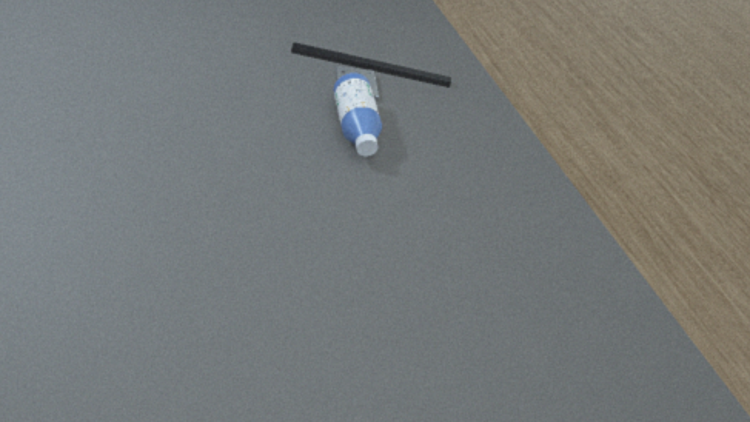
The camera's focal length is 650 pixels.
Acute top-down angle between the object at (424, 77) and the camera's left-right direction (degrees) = 3 degrees
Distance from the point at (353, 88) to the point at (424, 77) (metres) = 0.199 meters
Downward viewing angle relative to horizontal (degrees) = 43 degrees
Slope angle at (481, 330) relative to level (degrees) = 0 degrees
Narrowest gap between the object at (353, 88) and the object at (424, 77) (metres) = 0.104 meters
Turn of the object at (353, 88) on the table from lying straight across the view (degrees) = 80 degrees
